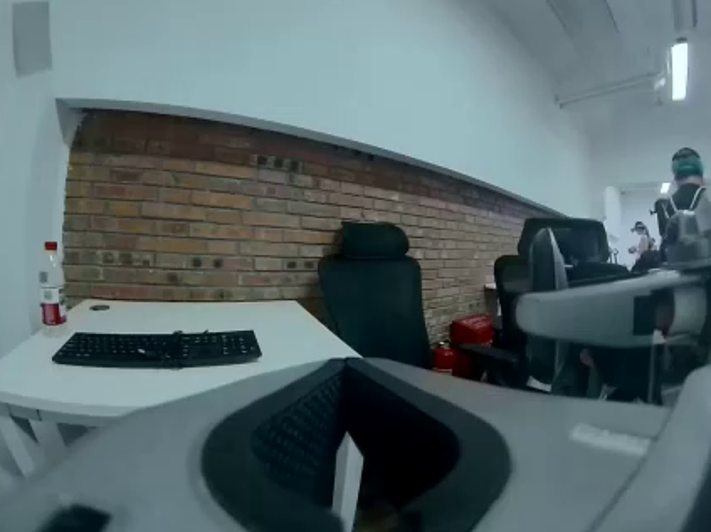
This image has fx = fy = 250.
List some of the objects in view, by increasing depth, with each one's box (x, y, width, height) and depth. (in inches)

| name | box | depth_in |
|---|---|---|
| black keyboard | [52, 331, 210, 38] | 20.8 |
| black office chair | [318, 222, 112, 147] | 38.7 |
| red box | [450, 314, 44, 32] | 52.6 |

